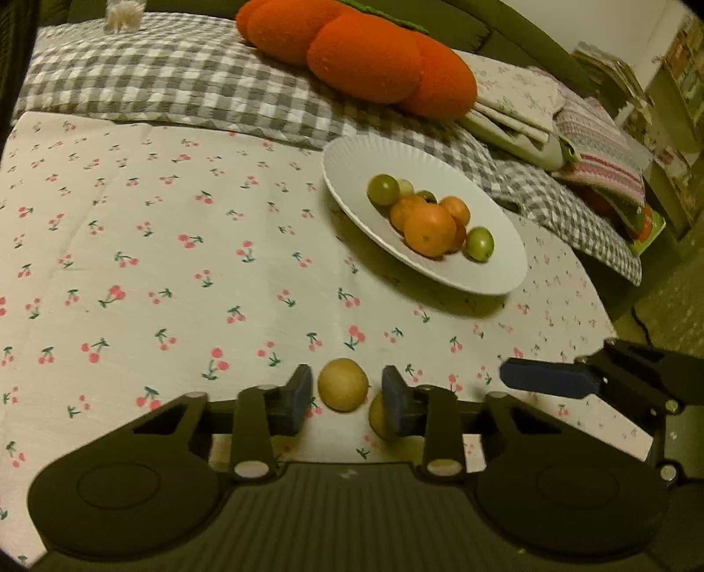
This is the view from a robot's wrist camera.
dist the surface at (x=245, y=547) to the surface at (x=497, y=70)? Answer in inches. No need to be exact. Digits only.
32
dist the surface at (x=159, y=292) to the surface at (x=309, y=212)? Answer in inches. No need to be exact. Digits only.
6
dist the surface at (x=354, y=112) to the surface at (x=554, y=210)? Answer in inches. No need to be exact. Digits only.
15
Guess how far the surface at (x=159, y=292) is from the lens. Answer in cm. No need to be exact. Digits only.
17
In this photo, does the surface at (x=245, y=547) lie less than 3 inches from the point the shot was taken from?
Yes
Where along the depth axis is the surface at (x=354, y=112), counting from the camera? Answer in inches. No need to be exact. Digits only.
13
